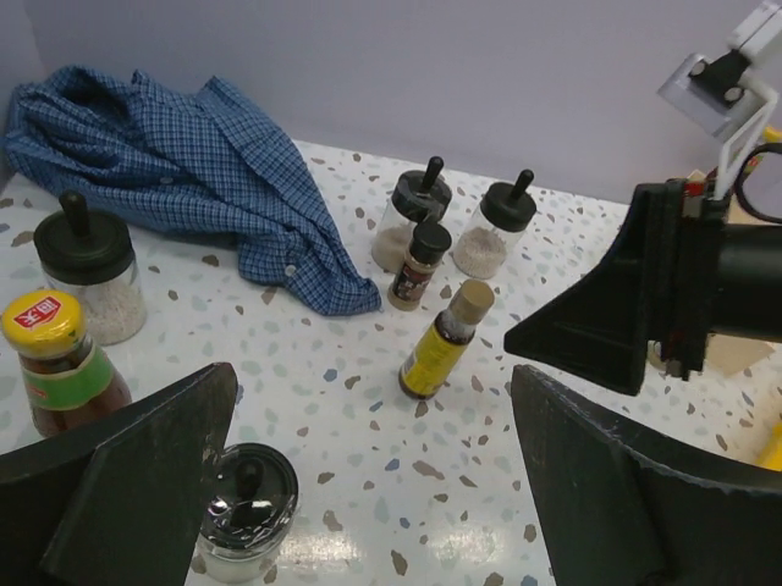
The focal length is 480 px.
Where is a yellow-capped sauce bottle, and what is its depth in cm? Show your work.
Pixel: (428, 366)
Endpoints: (430, 327), (463, 350)
Size in pixels = √((463 - 430)² + (350 - 327)²) = 40 px
Actual size ≈ 3.4 cm
Depth = focal length × actual size / size in pixels = 480 × 3.4 / 40 = 40.8 cm
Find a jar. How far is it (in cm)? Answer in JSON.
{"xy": [75, 385], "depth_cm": 25.2}
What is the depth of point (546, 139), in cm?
75.4
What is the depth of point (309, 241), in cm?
49.5
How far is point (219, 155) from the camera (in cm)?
50.1
